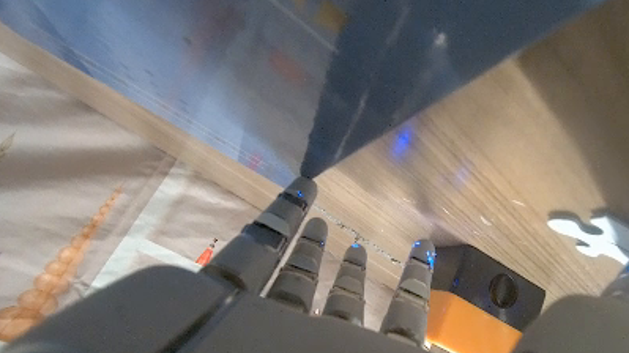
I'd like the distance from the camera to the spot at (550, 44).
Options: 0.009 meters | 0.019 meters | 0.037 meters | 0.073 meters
0.073 meters
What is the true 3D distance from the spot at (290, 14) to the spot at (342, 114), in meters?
0.031 meters
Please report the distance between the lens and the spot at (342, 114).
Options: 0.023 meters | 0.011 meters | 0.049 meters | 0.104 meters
0.104 meters
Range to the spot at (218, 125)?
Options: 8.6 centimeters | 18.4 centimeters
18.4 centimeters
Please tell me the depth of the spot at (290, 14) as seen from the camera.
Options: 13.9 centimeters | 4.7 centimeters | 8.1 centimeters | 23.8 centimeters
8.1 centimeters
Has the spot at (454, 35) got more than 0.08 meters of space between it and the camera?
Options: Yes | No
No
